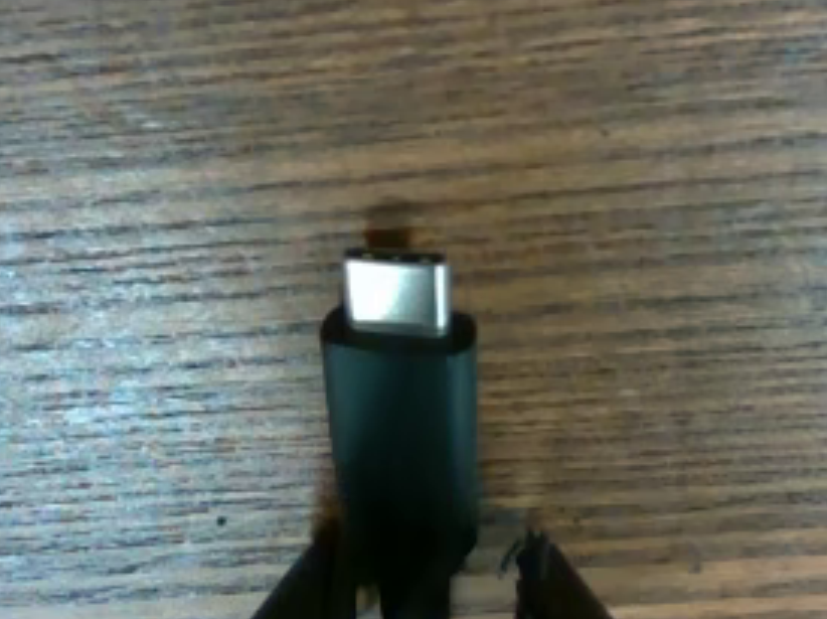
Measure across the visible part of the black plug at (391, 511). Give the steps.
Real size ≈ 1.2 cm
Edge pixels: (342, 511), (475, 511)
Size in pixels = 475 - 342 = 133 px
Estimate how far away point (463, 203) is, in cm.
7.6
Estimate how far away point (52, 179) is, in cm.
7.5
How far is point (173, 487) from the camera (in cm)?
9.1
